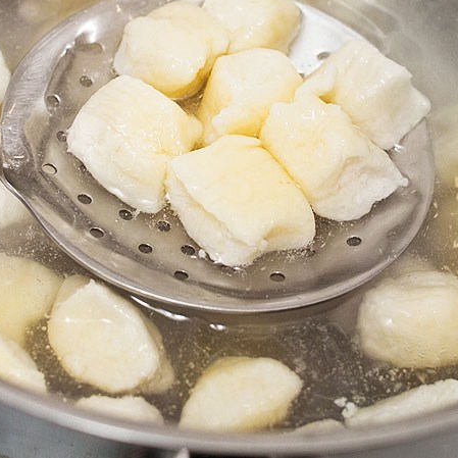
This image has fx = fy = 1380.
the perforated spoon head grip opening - 0.11 m.
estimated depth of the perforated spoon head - 0.37 m.
